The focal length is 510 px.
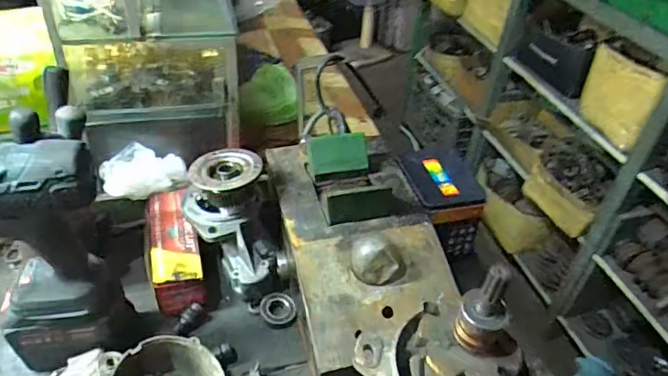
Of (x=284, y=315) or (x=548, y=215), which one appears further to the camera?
(x=548, y=215)

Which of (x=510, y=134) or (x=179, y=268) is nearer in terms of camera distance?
(x=179, y=268)

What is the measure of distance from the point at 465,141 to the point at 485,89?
0.24m

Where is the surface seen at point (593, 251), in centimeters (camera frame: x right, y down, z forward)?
(74.8, 18.2, 146.6)

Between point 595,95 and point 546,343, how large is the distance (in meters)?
0.89

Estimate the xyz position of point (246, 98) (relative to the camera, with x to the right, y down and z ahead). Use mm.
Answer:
(-187, -191, 1084)

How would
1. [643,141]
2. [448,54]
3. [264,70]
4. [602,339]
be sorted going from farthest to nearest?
[448,54], [602,339], [643,141], [264,70]

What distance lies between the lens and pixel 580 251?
1564 millimetres

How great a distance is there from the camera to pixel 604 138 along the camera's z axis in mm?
1334

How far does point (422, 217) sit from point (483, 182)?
141.1 centimetres

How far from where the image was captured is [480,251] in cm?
203.8

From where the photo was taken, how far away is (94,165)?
0.74 m

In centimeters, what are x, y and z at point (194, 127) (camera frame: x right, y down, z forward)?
(-22.1, -9.6, 80.7)

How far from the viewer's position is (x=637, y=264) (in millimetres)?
1350

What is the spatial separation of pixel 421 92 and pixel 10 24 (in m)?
1.59

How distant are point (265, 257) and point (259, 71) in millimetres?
524

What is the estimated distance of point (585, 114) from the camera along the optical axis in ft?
4.67

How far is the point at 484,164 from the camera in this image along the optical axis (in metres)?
1.97

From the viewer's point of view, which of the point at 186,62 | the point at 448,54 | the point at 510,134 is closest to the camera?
the point at 186,62

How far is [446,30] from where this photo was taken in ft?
7.63

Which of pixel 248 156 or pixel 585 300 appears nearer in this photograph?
pixel 248 156

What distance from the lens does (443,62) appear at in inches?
93.00

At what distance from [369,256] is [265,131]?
1.727ft
